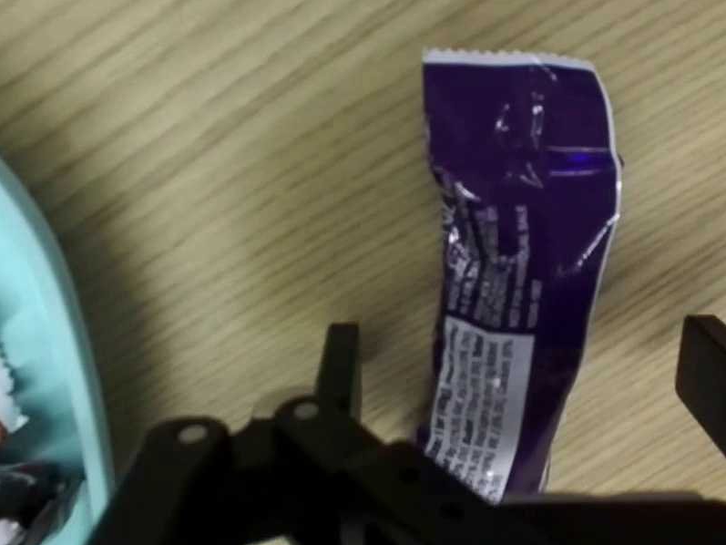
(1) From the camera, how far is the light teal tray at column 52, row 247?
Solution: Roughly 0.145 m from the viewpoint.
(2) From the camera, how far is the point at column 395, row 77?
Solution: Roughly 0.148 m from the viewpoint.
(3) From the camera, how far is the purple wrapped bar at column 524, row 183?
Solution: Roughly 0.132 m from the viewpoint.
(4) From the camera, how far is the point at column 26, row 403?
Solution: Roughly 0.165 m from the viewpoint.
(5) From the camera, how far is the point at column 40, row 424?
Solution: Roughly 0.166 m from the viewpoint.
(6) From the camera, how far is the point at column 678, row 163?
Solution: Roughly 0.158 m from the viewpoint.
